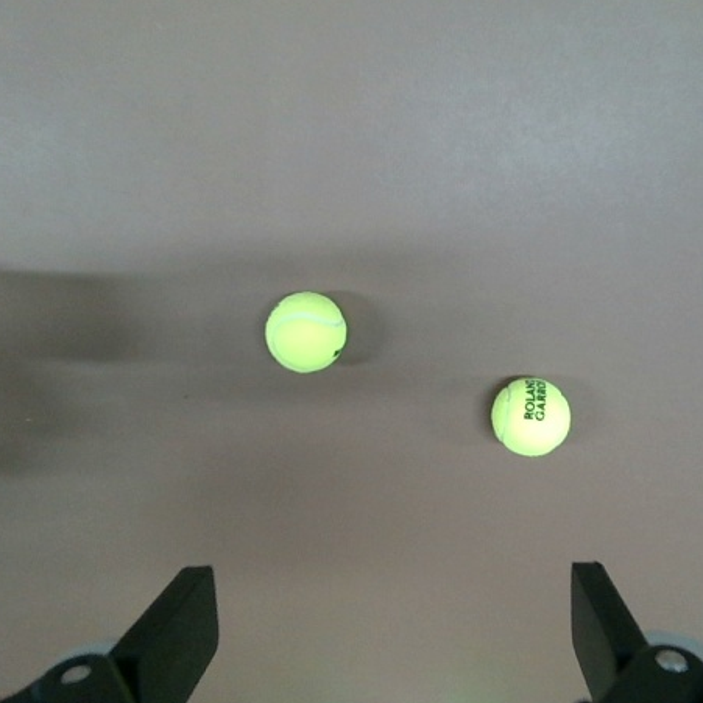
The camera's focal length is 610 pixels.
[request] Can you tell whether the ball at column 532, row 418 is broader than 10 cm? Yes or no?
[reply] No
